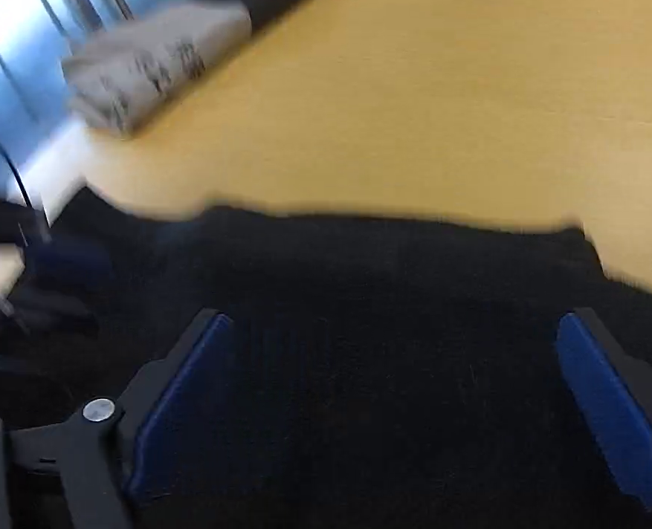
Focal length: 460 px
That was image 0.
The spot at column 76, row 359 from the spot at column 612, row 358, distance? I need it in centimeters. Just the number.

25.7

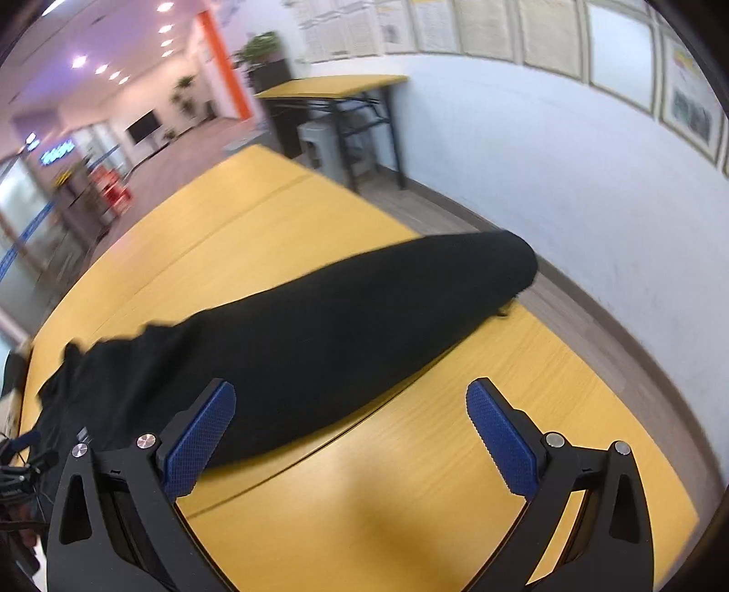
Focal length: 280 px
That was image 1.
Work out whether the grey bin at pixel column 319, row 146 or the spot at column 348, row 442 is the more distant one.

grey bin at pixel column 319, row 146

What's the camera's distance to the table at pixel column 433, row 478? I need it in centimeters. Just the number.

18.2

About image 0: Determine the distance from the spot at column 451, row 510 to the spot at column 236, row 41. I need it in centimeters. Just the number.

57.0

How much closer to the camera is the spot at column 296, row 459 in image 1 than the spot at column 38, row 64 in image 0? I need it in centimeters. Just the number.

128.6

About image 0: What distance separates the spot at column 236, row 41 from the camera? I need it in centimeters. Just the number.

53.8

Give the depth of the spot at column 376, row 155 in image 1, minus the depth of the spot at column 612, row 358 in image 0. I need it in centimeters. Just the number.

160.8

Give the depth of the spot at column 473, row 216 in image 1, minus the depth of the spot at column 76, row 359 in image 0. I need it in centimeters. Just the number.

107.1

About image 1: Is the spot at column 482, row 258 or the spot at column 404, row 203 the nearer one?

spot at column 482, row 258

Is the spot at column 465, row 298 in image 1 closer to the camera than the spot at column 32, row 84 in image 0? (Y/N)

Y

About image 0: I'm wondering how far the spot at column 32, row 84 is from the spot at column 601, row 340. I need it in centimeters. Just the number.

204.5

